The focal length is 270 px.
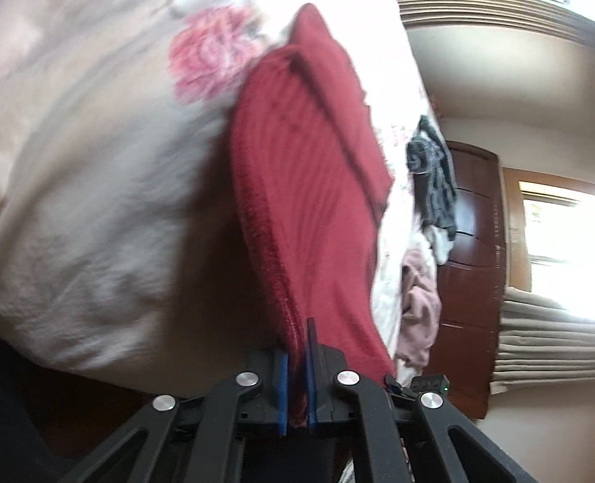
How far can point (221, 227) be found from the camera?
0.720 ft

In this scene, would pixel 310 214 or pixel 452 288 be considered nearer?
pixel 310 214

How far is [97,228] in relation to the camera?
0.13m

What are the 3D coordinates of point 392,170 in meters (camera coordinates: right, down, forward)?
(0.281, -0.212, 0.749)

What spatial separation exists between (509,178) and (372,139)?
5.861ft

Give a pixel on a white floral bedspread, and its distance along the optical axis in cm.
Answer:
(76, 204), 11.8 cm

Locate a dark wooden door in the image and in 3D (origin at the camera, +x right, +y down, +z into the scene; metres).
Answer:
(471, 274), at (0.999, 0.176, 1.307)

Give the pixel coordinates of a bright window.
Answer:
(577,248)

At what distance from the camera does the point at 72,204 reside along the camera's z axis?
11.6 cm

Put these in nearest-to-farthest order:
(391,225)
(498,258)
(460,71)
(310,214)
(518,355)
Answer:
1. (310,214)
2. (391,225)
3. (518,355)
4. (498,258)
5. (460,71)

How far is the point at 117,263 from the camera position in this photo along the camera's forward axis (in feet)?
0.48

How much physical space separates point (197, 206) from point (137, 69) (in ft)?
0.39

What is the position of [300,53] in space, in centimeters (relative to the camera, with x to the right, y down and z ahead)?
(0.4, -24.3, 28.7)

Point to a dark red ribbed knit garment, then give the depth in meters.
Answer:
(313, 187), 0.353 meters

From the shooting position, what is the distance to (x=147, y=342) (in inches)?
6.63

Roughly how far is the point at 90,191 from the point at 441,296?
1.52 meters

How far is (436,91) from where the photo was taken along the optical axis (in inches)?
71.70

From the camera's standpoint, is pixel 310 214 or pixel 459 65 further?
pixel 459 65

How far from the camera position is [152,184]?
0.531 feet

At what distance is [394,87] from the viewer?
0.84 metres

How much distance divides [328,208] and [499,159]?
206.9 cm
